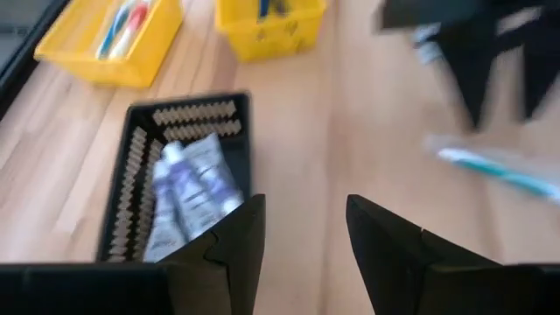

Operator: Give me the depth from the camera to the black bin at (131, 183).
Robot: 23.6 cm
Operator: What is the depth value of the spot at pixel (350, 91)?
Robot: 30.4 cm
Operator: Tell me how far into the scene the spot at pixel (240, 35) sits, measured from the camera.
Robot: 29.8 cm
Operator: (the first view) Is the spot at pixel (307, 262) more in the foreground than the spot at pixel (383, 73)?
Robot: Yes
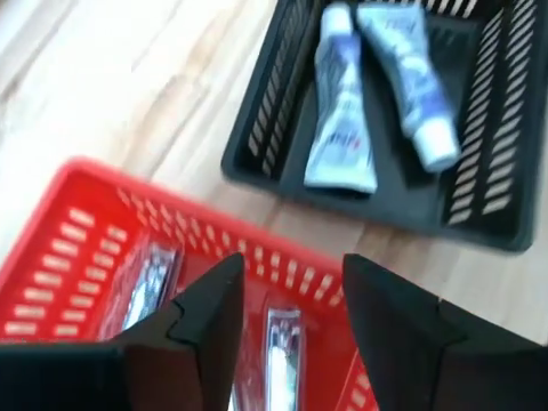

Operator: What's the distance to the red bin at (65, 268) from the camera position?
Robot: 15.3 cm
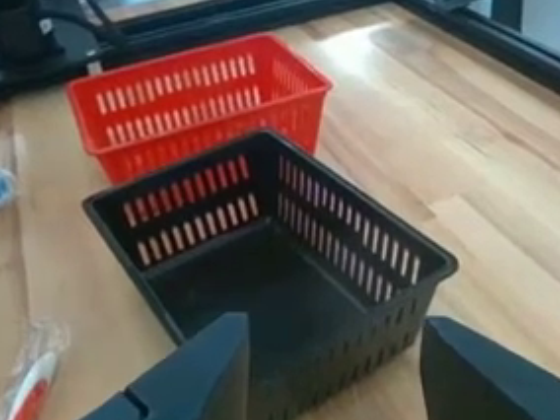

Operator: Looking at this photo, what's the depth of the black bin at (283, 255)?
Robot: 35.4 cm
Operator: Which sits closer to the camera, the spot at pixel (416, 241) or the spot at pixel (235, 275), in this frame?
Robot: The spot at pixel (416, 241)
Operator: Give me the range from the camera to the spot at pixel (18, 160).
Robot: 48.0 cm
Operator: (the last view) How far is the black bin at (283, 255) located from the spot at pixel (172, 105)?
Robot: 17.2 cm
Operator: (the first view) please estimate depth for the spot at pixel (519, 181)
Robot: 24.2 cm
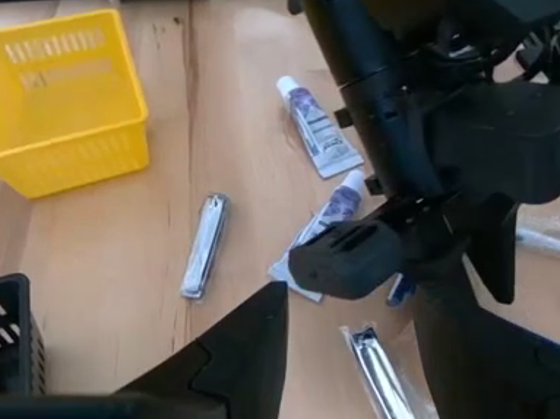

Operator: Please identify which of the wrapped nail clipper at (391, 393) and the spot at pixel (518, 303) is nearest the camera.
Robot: The wrapped nail clipper at (391, 393)
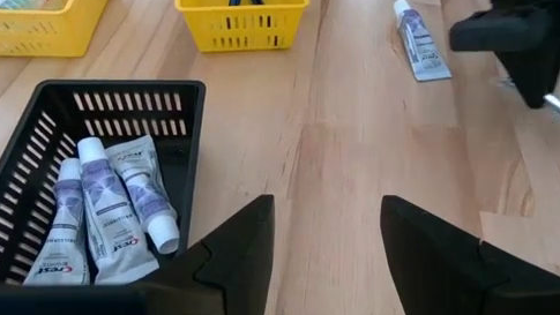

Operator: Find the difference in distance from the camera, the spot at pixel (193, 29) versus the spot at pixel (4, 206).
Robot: 11.5 cm
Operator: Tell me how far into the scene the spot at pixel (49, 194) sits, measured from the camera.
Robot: 25.2 cm
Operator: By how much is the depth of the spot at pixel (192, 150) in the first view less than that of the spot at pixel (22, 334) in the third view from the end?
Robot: 5.5 cm
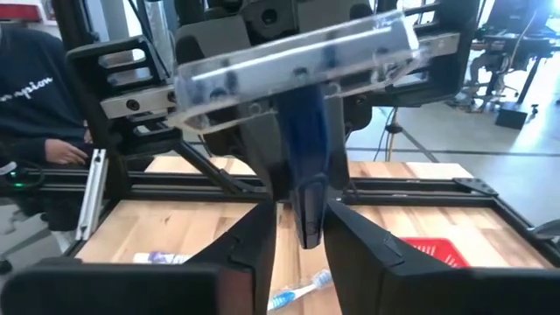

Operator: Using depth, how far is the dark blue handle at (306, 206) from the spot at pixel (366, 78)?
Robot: 4.2 cm
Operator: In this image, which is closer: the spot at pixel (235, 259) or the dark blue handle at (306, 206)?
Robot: The spot at pixel (235, 259)
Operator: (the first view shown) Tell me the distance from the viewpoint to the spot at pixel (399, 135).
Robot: 27.4 cm
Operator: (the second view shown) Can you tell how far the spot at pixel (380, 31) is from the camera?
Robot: 19.5 cm
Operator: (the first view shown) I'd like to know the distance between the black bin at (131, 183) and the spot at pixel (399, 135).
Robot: 24.7 cm
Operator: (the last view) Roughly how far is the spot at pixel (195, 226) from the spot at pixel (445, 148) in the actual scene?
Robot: 302.4 cm
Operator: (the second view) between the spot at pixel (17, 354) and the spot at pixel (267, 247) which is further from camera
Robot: The spot at pixel (267, 247)
